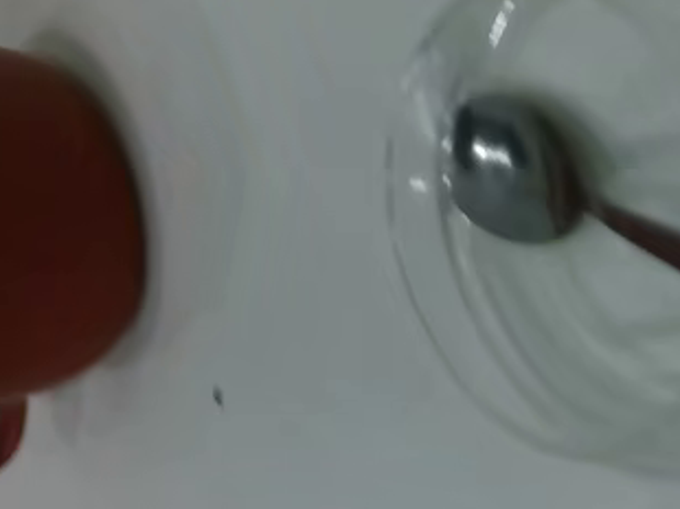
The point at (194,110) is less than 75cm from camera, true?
yes
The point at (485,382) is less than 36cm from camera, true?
yes
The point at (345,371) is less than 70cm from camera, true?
yes
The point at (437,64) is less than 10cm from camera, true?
no
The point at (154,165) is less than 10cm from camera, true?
no
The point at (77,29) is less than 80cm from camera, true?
yes
